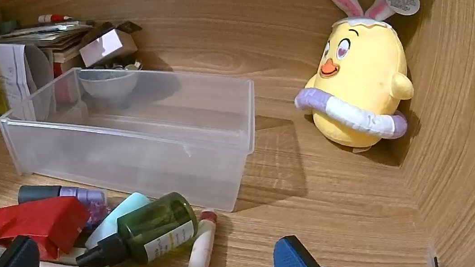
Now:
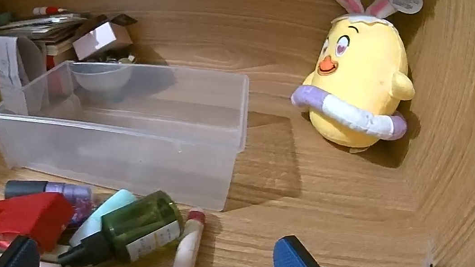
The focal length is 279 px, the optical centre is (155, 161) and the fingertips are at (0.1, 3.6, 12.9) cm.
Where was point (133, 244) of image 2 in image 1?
[150, 244]
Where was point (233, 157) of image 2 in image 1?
[241, 160]
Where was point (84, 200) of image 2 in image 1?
[98, 203]
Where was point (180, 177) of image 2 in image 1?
[188, 180]
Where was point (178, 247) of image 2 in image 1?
[193, 246]
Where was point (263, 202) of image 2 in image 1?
[272, 202]
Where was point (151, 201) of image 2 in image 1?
[164, 204]
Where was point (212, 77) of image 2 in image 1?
[217, 82]
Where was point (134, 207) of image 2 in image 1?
[149, 209]
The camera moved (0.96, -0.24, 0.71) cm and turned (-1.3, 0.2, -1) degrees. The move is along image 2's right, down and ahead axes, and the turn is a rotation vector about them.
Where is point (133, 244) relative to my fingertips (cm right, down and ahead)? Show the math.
Same point in image 1: (150, 244)
Lens distortion: small
With the camera's turn undone = (150, 244) rotated by (1.3, -0.2, 1) degrees = (148, 237)
Disparity in x = 148 - 133 = 15 px
Pixels from centre = 148 - 155 = -7 px
Depth = (focal length * move right - pixels from centre * move ahead) / disparity = (279 * 0.96 - (-7) * 0.71) / 15 = (267.84 - (-4.97)) / 15 = 272.81 / 15 = 18.2 cm
Right of the camera ~ -1.5 cm
Down from the camera ~ 5.6 cm
Offset = (right, down, depth) - fingertips = (-1.5, 5.6, 18.2) - (0.1, 3.6, 12.9) = (-1.6, 2.0, 5.3) cm
Is that point where the fingertips would close? no
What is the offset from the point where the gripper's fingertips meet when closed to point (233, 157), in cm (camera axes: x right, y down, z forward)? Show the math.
Same point in image 1: (241, 160)
Lens distortion: small
With the camera's turn undone = (241, 160) rotated by (1.3, -0.2, 1) degrees = (240, 155)
Disparity in x = 240 - 233 = 7 px, too small to triangulate
Estimated depth ~ 20.1 cm
Right of the camera ~ 5.8 cm
Down from the camera ~ -0.3 cm
Offset = (right, down, depth) - fingertips = (5.8, -0.3, 20.1) - (0.1, 3.6, 12.9) = (5.7, -3.9, 7.2) cm
Is that point where the fingertips would close? no
